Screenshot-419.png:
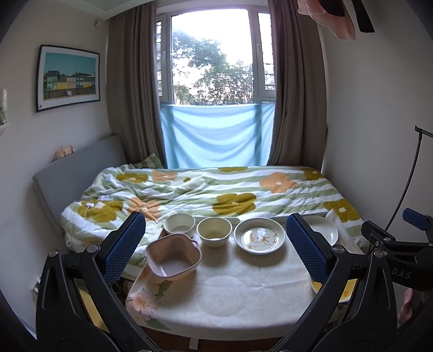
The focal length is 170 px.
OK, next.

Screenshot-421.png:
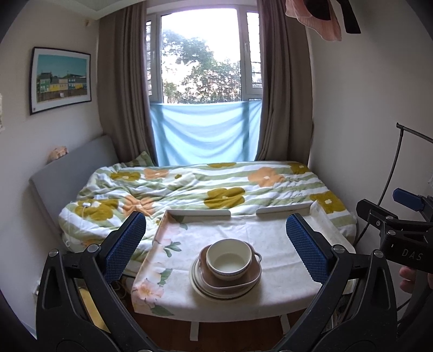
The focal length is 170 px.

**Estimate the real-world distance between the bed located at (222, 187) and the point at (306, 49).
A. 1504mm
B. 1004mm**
A.

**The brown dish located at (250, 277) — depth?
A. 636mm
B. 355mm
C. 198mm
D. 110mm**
B.

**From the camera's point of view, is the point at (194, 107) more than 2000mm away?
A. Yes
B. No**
B.

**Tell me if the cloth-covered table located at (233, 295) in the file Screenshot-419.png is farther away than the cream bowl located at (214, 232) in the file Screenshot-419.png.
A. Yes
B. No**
B.

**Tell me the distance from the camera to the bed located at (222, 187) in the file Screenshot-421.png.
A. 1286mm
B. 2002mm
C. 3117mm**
A.

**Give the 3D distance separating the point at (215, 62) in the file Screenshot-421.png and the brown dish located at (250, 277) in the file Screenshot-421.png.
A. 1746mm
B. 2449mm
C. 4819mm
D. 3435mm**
A.

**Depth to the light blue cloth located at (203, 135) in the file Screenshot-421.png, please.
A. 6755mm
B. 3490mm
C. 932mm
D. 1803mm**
D.

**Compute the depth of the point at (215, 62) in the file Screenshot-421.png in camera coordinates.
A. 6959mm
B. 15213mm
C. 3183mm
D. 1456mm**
D.

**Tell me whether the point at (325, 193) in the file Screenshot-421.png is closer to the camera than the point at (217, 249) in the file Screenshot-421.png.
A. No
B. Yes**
A.

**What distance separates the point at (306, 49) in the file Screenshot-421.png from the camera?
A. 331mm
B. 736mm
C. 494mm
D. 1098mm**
D.

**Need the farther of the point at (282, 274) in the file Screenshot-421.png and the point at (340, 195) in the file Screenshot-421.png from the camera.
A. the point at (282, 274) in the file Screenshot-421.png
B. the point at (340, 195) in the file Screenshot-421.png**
B.

